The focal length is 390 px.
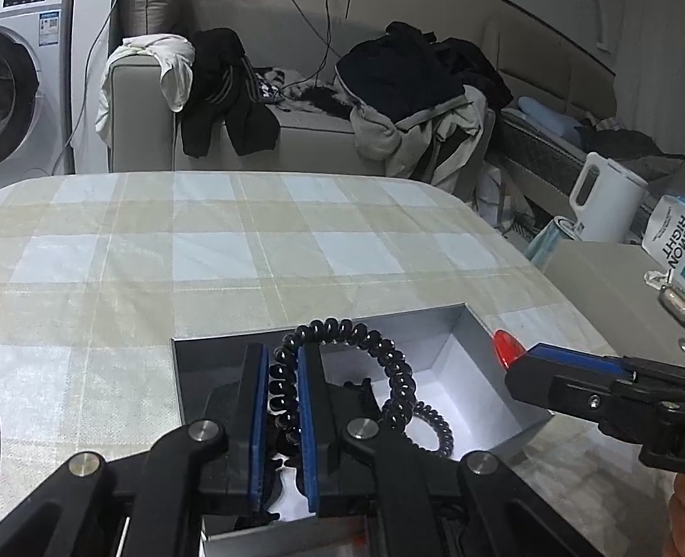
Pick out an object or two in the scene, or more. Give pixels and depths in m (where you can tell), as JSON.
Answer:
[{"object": "black spiral hair tie", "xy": [398, 373]}, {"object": "white kettle", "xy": [605, 196], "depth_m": 0.788}, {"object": "open grey box", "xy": [460, 328], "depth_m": 0.250}]

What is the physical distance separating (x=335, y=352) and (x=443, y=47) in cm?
147.3

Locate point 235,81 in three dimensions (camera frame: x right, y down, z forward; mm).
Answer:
(-323, -626, 1074)

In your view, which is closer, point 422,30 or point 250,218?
point 250,218

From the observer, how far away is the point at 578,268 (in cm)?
42.7

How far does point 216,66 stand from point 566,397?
1261mm

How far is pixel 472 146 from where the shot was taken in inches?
51.22

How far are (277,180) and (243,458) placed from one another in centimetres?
46.0

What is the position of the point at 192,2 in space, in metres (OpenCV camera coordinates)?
(-0.566, -1.126, 1.181)

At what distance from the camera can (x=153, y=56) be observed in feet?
2.636

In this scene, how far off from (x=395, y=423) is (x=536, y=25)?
2.678 m

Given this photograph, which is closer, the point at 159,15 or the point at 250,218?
the point at 250,218

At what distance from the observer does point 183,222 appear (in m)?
0.367

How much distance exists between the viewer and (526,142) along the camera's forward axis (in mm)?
1811

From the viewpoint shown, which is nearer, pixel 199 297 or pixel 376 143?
pixel 199 297

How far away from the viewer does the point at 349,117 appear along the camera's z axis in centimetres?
122.8

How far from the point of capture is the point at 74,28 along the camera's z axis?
77.3 centimetres

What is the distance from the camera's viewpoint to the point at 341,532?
0.148 metres
